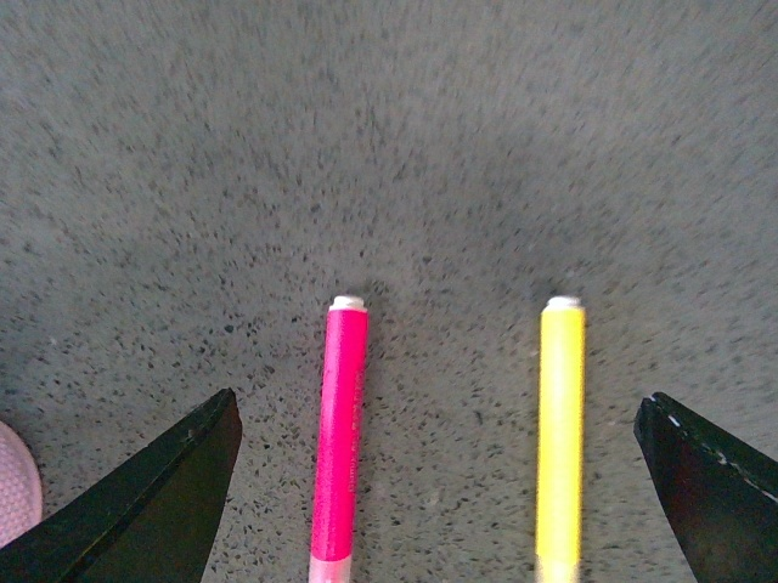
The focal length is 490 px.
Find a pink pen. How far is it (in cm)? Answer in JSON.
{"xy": [347, 318], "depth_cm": 18.3}
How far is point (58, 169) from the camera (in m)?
0.211
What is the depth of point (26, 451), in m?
0.191
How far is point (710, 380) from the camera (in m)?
0.188
